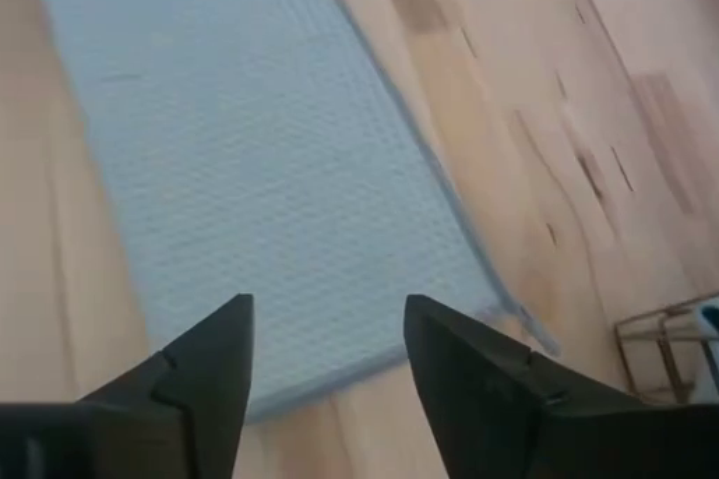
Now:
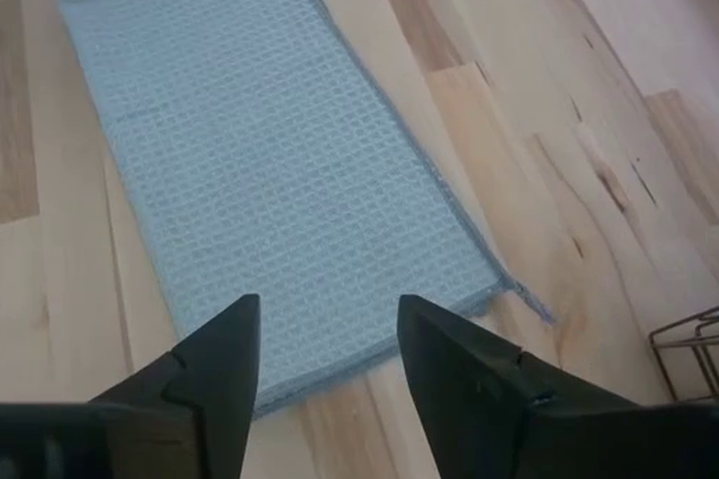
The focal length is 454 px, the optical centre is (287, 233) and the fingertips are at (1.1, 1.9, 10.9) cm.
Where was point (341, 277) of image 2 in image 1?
[330, 283]
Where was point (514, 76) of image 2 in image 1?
[500, 46]
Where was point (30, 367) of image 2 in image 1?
out of view
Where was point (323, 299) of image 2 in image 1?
[308, 306]
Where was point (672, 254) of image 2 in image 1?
[644, 246]
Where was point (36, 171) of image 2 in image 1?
out of view
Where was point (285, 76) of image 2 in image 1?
[283, 52]
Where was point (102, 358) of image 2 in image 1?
[35, 336]
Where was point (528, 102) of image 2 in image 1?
[512, 76]
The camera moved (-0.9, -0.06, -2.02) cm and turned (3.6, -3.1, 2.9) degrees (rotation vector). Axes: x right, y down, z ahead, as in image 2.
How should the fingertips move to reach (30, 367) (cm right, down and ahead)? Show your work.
Match in image 1: out of view, so can't triangulate
Depth ≈ 25.0 cm
Right of the camera ≈ -14.3 cm
Down from the camera ≈ 7.5 cm
Offset = (right, down, depth) - fingertips = (-14.3, 7.5, 25.0) - (1.1, 1.9, 10.9) = (-15.4, 5.6, 14.1) cm
Between the fingers? no
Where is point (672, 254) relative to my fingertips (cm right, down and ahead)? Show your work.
Match in image 1: (644, 246)
Lens distortion: small
With the camera's turn undone = (644, 246) rotated by (-3.6, 3.1, -2.9) degrees = (688, 256)
Parallax in x = 688 - 672 = 16 px
Pixels from centre = 688 - 287 = 401 px
Depth = (focal length × move right - pixels from centre × move ahead) / parallax = (454 × (-0.9) - 401 × (-2.02)) / 16 = (-408.6 - (-810.02)) / 16 = 401.42 / 16 = 25.1 cm
Right of the camera ≈ 21.6 cm
Down from the camera ≈ 1.2 cm
Offset = (right, down, depth) - fingertips = (21.6, 1.2, 25.1) - (1.1, 1.9, 10.9) = (20.5, -0.7, 14.2) cm
Between the fingers? no
